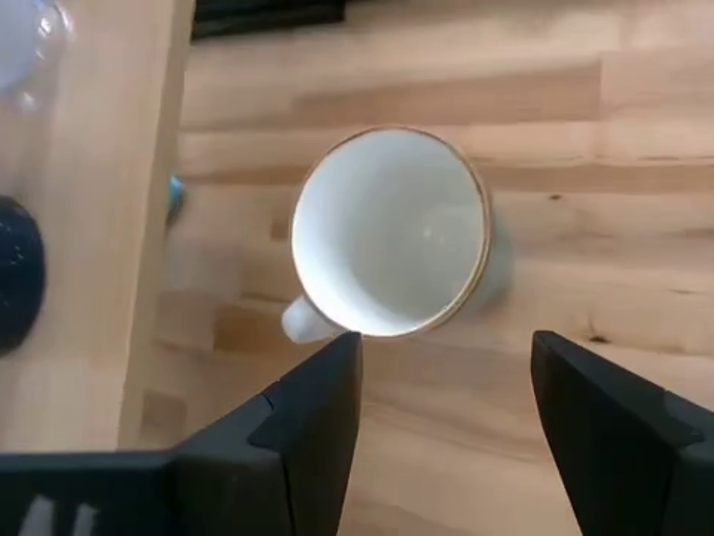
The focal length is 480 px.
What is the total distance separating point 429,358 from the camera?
32.0 centimetres

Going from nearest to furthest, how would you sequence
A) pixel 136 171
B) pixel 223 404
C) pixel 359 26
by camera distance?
pixel 136 171
pixel 359 26
pixel 223 404

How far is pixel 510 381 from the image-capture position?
294 millimetres

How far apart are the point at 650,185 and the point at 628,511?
10.00 inches

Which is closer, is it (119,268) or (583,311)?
(119,268)

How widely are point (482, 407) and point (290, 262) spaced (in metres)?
0.175

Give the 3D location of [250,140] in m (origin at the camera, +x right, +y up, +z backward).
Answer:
(-0.085, 0.103, -0.401)

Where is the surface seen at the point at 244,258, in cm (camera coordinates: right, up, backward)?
(-8.8, 0.8, -39.4)

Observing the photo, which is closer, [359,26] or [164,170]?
[164,170]

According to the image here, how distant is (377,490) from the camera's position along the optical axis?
33.0 centimetres

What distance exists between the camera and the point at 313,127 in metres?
0.374

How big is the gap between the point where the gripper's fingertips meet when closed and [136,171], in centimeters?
19.4

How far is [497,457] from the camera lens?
29.6 centimetres

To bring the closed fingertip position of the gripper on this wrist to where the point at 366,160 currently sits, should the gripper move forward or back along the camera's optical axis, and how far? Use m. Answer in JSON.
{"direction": "forward", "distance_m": 0.118}

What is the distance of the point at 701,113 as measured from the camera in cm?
25.4

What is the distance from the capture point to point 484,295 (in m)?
0.306

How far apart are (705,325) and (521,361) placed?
0.104m

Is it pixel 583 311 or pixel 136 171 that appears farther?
pixel 583 311

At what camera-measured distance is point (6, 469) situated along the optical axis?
0.038 metres

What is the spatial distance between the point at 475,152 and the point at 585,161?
7.0 cm

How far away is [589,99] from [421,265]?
14.8 centimetres

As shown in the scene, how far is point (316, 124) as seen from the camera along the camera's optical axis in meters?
0.373

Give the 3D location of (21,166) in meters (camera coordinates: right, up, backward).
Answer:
(-0.179, 0.055, -0.279)

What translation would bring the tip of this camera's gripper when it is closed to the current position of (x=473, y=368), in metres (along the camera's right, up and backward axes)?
(0.054, -0.046, -0.199)

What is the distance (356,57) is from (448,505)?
1.056 feet

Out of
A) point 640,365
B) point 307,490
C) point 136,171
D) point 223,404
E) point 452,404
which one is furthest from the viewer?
point 223,404

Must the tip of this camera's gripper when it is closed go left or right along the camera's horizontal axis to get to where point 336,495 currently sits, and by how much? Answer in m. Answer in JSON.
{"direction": "left", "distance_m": 0.026}
